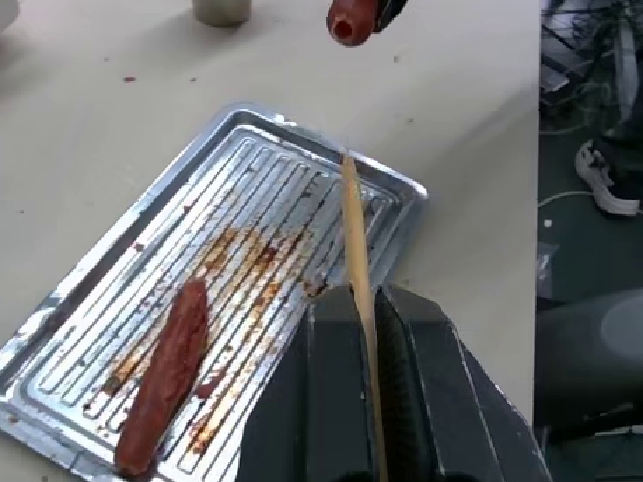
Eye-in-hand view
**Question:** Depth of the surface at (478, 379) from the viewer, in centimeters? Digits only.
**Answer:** 6.8

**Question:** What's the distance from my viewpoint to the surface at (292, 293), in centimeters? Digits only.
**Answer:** 28.7

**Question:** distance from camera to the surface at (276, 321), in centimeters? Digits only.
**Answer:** 27.6

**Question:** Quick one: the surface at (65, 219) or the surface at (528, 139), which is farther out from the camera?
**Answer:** surface at (528, 139)

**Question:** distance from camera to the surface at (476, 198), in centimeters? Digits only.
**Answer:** 33.5

